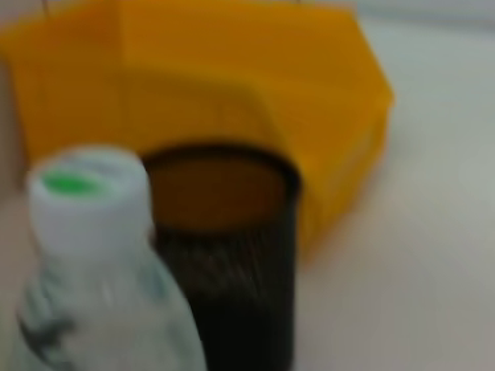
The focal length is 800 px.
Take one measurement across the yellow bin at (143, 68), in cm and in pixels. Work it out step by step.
Real span ≈ 24.8 cm
Edge pixels: (9, 26), (381, 150)
Apparent span = sqrt((381 - 9)^2 + (150 - 26)^2) = 392 px
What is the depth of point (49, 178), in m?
0.214
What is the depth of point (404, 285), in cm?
44.6
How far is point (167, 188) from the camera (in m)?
0.386
